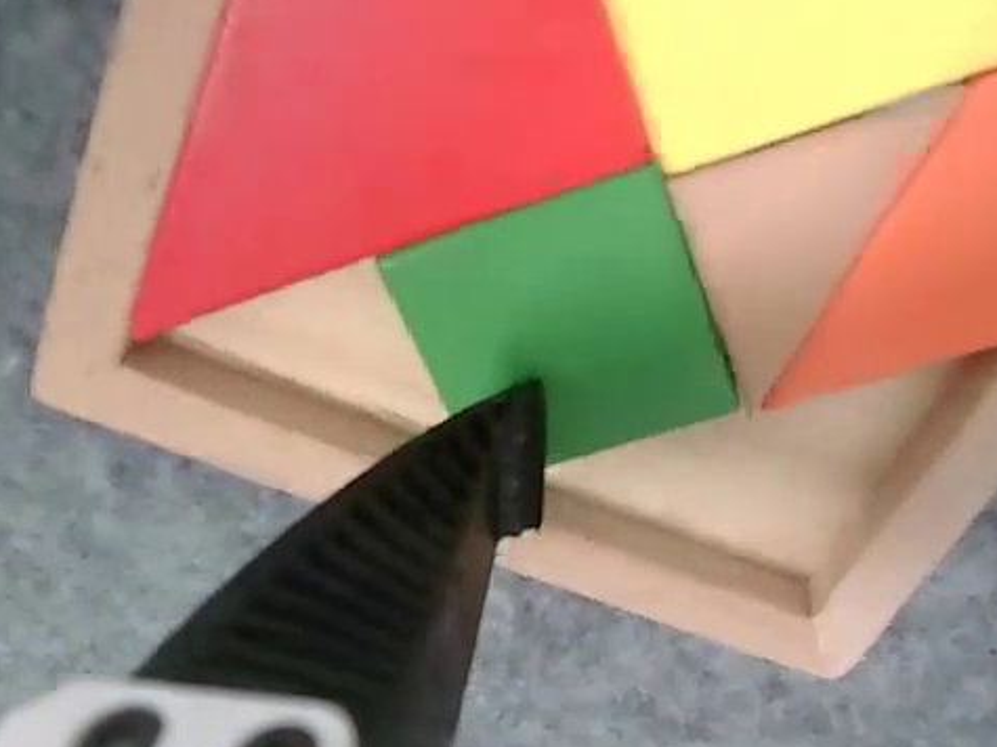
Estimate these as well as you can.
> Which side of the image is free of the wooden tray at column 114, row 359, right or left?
Right
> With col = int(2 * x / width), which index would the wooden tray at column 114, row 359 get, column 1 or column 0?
Column 0
